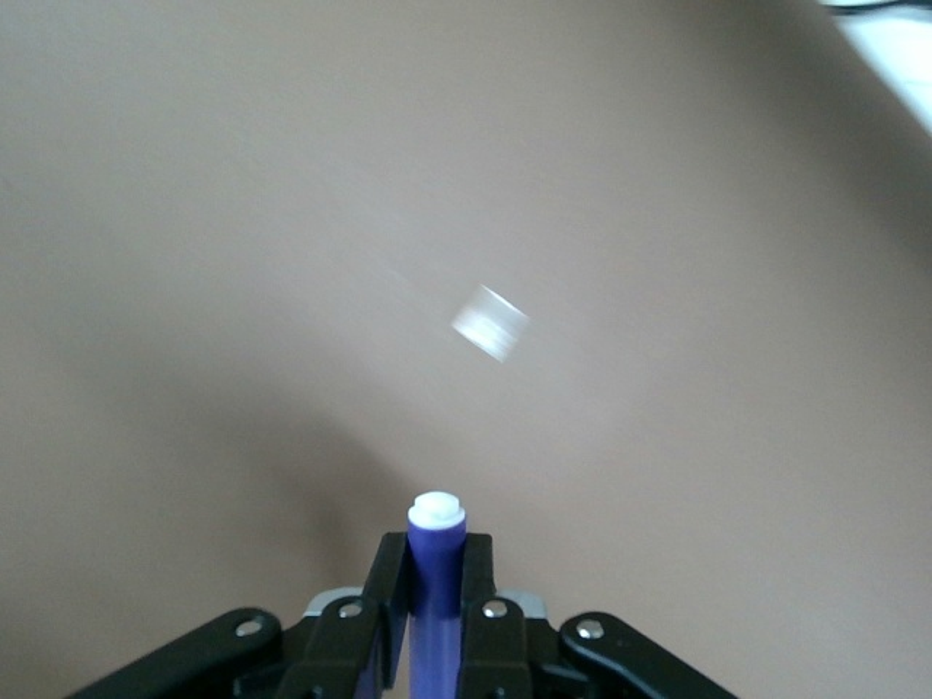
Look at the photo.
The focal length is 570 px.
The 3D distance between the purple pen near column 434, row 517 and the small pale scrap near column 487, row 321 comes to 17.3 cm.
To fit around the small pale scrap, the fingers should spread 3.4 cm.
